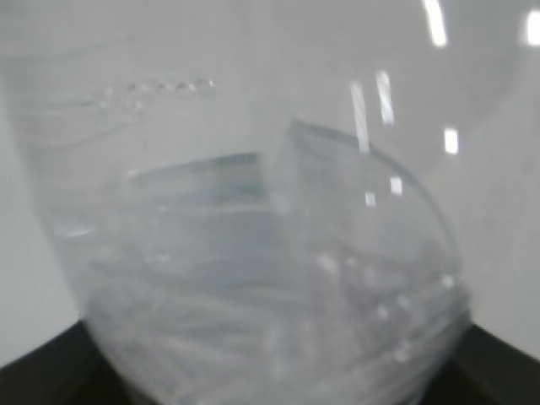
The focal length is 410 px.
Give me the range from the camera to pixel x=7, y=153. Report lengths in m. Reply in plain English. Pixel x=7, y=153 appears at a camera distance of 0.369m.
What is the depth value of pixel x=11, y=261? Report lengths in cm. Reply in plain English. In this image, the depth of pixel x=11, y=261 is roughly 35.3cm.
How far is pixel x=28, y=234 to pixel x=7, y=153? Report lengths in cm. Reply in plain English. The direct distance between pixel x=28, y=234 and pixel x=7, y=153 works out to 7.5cm.
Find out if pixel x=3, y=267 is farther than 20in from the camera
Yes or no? no
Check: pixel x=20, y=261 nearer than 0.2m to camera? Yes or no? no
